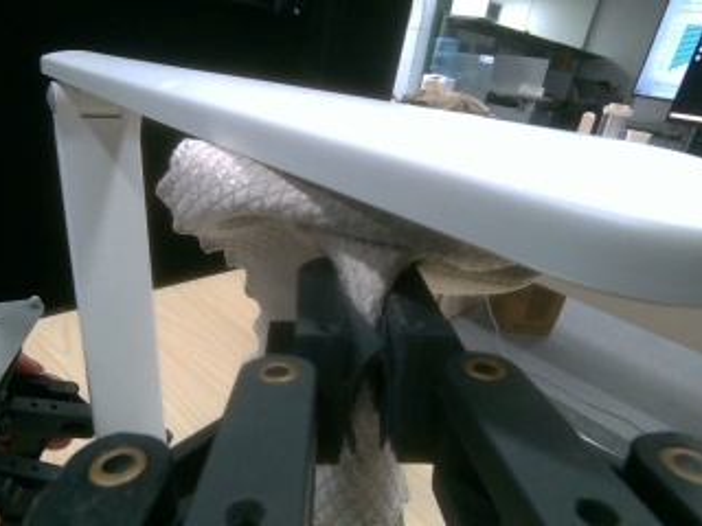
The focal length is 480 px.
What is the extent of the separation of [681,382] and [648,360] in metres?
0.140

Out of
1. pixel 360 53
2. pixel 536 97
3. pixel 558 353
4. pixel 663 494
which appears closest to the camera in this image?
pixel 663 494

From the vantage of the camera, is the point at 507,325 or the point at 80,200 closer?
the point at 80,200

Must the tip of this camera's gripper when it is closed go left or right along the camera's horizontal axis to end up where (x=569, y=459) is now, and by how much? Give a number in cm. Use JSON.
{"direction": "right", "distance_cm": 2.5}

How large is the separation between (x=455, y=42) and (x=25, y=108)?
381.6cm

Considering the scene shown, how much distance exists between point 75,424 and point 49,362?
0.886ft

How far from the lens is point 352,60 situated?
141.6 cm

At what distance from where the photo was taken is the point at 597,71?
165.08 inches

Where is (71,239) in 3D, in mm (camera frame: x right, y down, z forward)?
(-121, -10, 197)

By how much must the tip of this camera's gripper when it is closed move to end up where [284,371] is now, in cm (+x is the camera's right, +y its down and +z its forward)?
(-0.9, 0.9, -4.3)

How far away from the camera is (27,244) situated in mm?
1168

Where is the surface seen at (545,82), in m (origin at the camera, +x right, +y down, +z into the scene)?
(1.749, -1.645, 4.476)

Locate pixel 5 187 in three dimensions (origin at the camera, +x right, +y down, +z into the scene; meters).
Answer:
(-0.831, -0.182, 1.074)

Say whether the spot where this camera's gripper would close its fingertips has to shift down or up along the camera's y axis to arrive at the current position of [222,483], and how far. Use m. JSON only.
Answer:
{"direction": "down", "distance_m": 0.016}

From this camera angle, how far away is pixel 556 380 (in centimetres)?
176.5

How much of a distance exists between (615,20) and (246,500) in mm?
4954

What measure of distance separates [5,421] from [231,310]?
0.390 meters

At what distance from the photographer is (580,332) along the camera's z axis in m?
2.140

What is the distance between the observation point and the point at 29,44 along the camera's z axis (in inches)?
38.72

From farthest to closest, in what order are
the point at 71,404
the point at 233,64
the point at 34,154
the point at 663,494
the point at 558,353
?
the point at 558,353 > the point at 233,64 > the point at 34,154 > the point at 71,404 > the point at 663,494

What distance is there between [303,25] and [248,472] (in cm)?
151.1

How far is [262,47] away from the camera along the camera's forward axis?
1.331 m

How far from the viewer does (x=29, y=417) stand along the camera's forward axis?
225mm

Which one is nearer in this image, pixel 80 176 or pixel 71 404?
pixel 80 176

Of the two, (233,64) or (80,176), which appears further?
(233,64)

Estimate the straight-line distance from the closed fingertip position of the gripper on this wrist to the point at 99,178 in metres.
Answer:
0.145

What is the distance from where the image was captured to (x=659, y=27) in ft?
12.604
